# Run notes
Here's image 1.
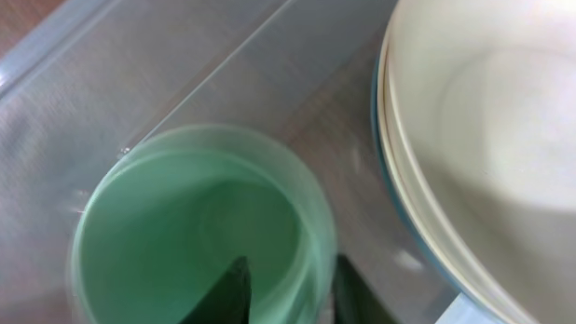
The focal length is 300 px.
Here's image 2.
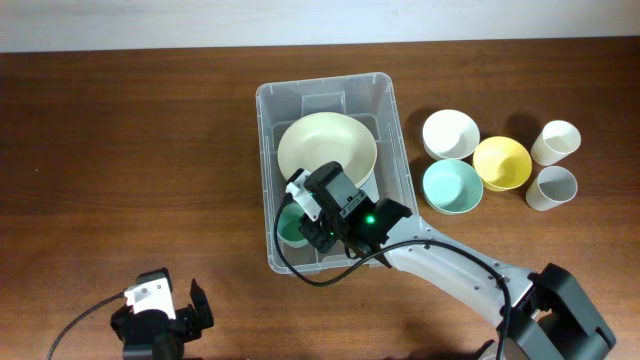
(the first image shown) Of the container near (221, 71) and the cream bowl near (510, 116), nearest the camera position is the cream bowl.
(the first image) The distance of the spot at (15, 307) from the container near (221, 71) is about 19.6 centimetres.
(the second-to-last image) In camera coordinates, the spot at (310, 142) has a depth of 19.5 centimetres.
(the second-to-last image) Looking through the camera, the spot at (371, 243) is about 18.4 centimetres away.
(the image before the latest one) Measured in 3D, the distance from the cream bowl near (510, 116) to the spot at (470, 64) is 3.6 centimetres.
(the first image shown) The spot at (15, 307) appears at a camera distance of 18.3 centimetres.
